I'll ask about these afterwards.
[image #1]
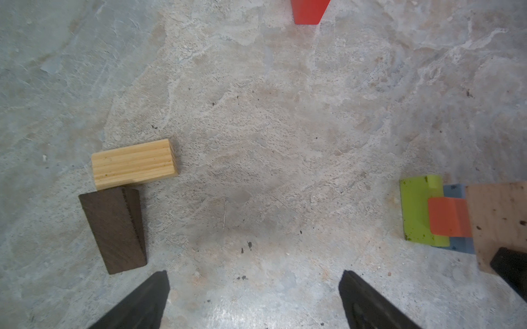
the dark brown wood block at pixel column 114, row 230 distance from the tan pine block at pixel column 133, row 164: 2 in
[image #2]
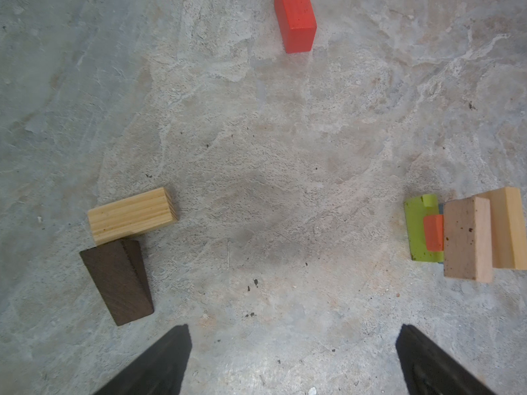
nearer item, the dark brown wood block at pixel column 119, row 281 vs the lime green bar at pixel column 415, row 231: the dark brown wood block
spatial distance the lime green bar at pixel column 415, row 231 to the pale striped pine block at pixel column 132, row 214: 10 in
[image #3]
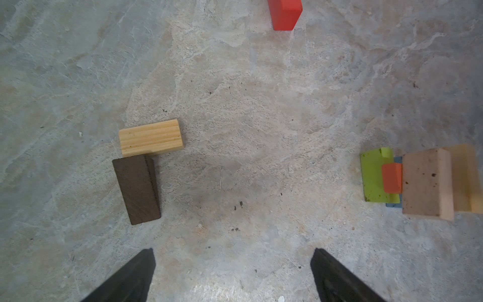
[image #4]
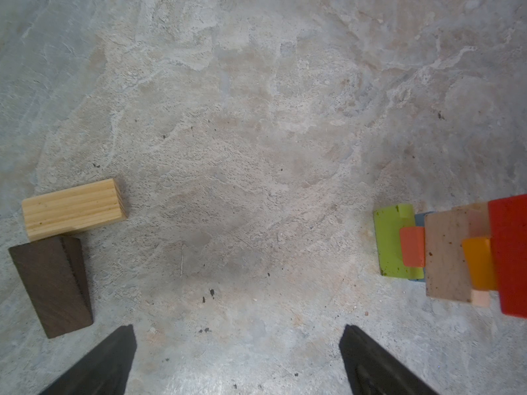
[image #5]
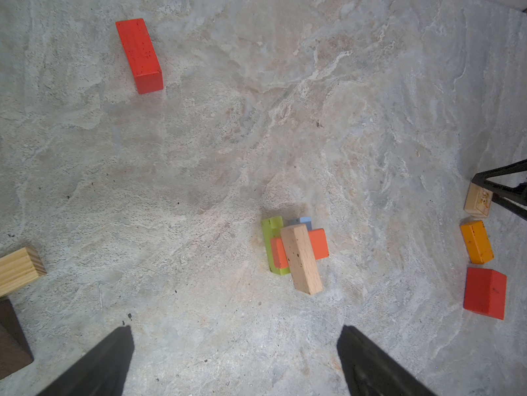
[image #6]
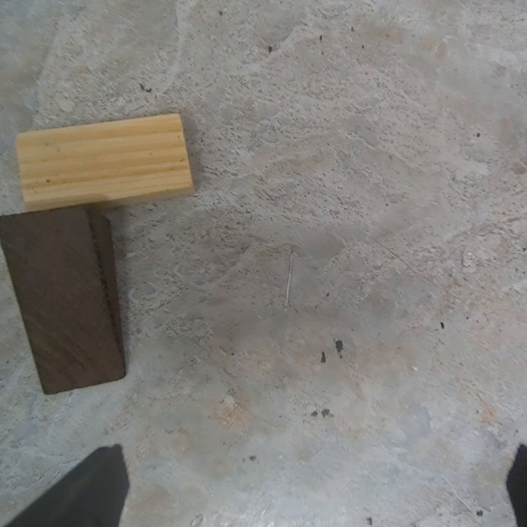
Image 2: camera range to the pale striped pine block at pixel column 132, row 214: 7 in
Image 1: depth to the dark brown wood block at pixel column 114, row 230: 6 in
